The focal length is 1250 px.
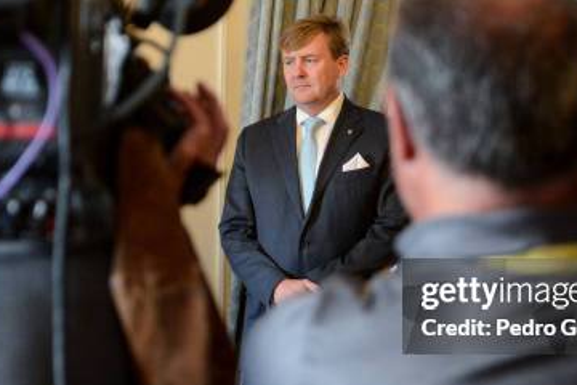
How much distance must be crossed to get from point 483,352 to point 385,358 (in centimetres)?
9

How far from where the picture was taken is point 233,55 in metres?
4.65

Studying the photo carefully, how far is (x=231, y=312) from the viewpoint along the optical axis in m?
4.50

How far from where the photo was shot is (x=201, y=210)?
4554 mm

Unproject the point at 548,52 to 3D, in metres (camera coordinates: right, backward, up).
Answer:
(0.24, -1.15, 0.13)

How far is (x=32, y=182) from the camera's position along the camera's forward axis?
1297 millimetres

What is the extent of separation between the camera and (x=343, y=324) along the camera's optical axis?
122cm

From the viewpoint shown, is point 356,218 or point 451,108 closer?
point 451,108

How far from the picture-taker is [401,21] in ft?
3.91

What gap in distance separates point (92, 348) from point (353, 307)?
0.31m

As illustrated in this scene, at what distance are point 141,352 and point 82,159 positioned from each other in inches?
8.7

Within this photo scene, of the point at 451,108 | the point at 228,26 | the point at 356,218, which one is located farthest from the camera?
the point at 228,26

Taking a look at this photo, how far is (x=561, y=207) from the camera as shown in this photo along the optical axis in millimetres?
1199

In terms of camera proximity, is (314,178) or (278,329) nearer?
(278,329)

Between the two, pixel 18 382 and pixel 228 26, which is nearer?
pixel 18 382

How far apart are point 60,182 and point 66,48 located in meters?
0.13

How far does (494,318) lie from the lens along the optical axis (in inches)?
47.5

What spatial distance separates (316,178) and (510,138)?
8.99ft

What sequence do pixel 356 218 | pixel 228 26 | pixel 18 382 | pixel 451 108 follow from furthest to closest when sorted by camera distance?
1. pixel 228 26
2. pixel 356 218
3. pixel 18 382
4. pixel 451 108

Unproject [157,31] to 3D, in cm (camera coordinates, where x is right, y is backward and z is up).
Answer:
(-41, -394, 51)

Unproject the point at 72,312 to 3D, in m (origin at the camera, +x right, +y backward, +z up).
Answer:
(-0.23, -1.35, -0.13)

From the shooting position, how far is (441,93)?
115 centimetres

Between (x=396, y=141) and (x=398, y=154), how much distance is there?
1cm
